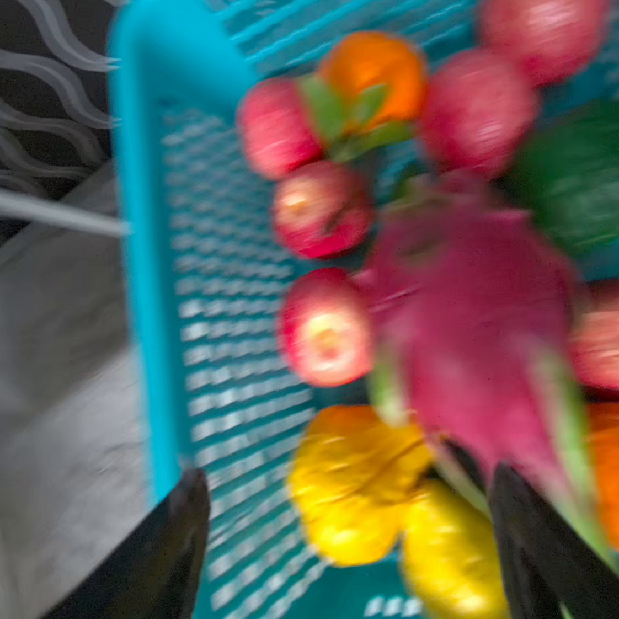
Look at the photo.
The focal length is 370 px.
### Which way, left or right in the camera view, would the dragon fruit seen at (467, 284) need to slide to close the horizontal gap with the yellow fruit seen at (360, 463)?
left

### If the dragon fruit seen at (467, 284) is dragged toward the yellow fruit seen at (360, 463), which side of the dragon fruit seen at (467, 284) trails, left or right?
right

